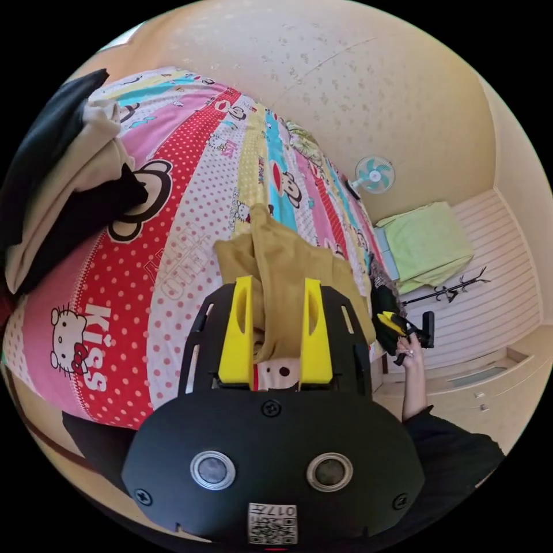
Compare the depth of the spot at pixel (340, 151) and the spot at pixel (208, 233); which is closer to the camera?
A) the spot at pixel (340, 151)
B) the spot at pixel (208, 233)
B) the spot at pixel (208, 233)
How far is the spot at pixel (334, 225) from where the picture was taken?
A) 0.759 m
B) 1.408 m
A) 0.759 m
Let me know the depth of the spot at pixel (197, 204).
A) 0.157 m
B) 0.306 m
B) 0.306 m
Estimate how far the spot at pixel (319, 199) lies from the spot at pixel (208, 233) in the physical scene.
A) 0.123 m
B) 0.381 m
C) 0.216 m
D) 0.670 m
D) 0.670 m
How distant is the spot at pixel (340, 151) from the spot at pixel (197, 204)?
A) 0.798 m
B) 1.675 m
B) 1.675 m
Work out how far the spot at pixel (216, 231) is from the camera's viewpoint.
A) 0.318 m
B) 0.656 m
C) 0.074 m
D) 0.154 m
A) 0.318 m
